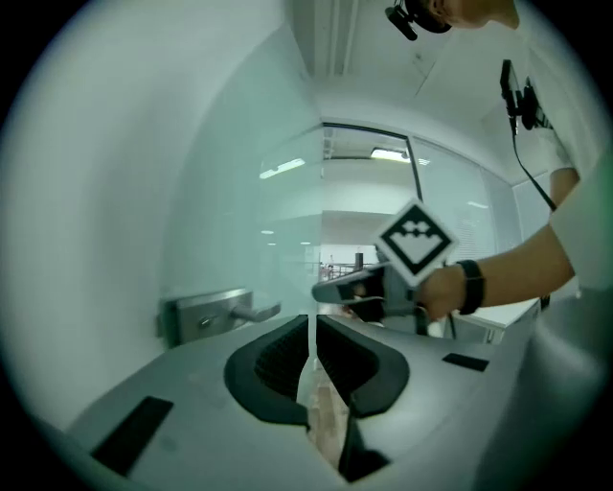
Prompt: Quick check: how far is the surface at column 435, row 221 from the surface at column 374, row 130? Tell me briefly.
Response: About 1533 millimetres apart.

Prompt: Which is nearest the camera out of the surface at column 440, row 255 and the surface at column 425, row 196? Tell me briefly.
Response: The surface at column 440, row 255 is closer to the camera.

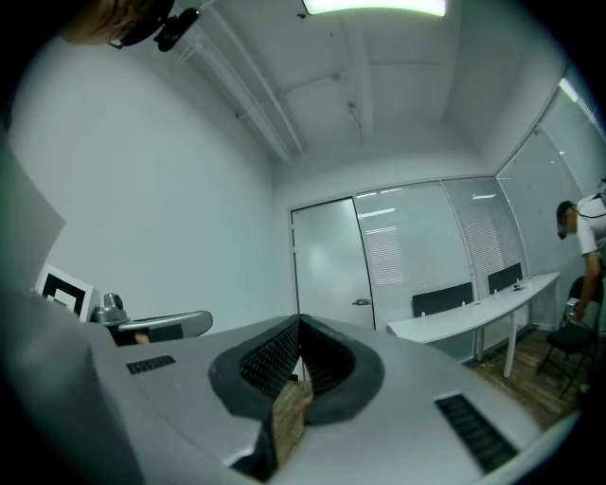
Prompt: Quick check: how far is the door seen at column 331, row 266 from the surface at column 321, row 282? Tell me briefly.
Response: About 235 millimetres apart.

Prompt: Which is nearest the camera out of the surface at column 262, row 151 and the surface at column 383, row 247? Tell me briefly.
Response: The surface at column 383, row 247 is closer to the camera.

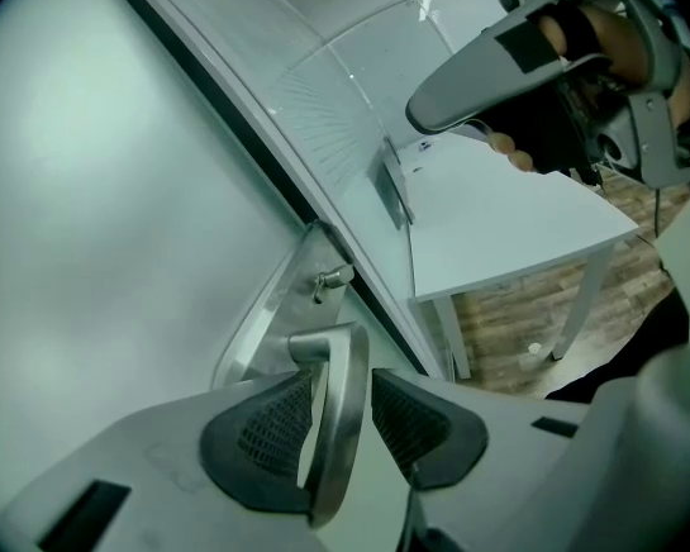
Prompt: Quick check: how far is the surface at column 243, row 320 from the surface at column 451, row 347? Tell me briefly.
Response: About 683 millimetres apart.

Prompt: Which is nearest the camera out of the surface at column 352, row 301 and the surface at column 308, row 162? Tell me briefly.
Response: The surface at column 308, row 162 is closer to the camera.

